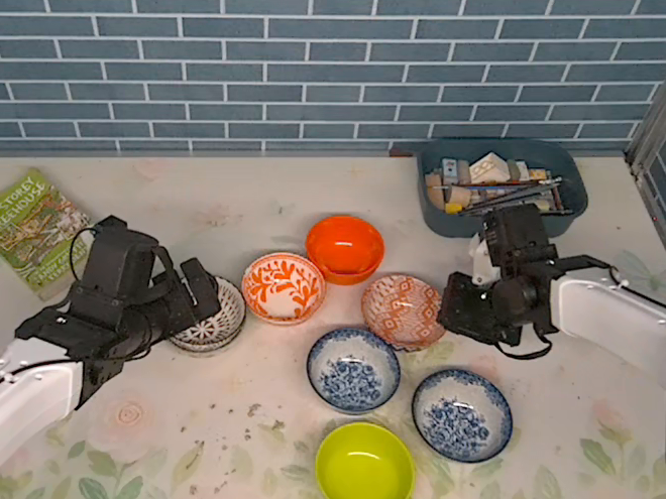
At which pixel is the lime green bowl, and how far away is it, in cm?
(367, 471), 89.3 cm
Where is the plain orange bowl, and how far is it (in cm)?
(343, 249), 108.0 cm
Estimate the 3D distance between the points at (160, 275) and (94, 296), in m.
0.122
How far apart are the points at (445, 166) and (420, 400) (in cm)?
41.5
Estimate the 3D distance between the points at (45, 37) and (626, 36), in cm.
85.8
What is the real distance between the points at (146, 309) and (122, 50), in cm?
50.5
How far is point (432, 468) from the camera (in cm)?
89.9
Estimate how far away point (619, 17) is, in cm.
107.4
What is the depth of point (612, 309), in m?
0.622
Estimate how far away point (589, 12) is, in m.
1.067
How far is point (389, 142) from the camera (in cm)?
125.8
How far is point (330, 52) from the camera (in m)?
1.115
